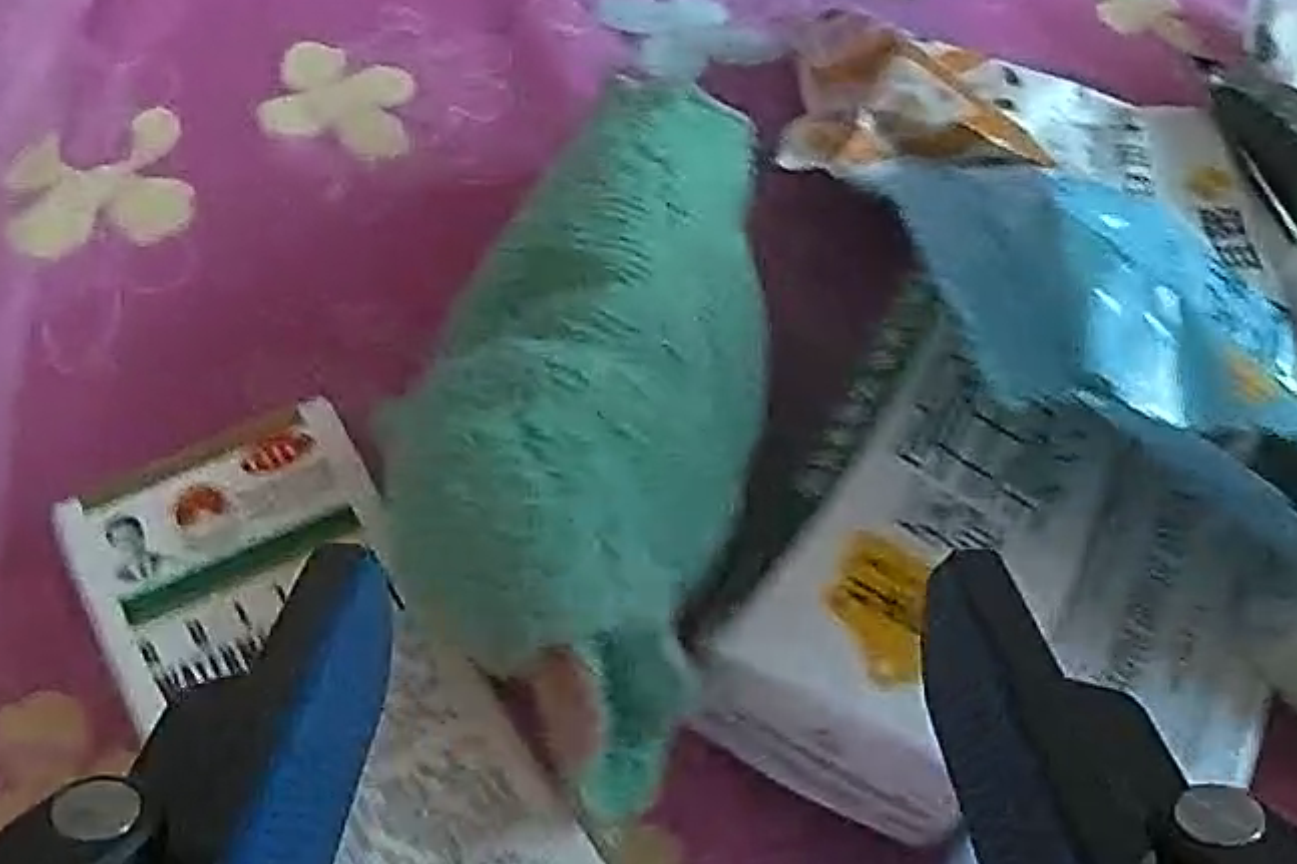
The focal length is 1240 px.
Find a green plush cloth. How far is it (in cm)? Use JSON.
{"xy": [564, 474], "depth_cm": 16.7}
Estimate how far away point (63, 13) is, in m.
0.283
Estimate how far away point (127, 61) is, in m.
0.275
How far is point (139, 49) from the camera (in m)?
0.279
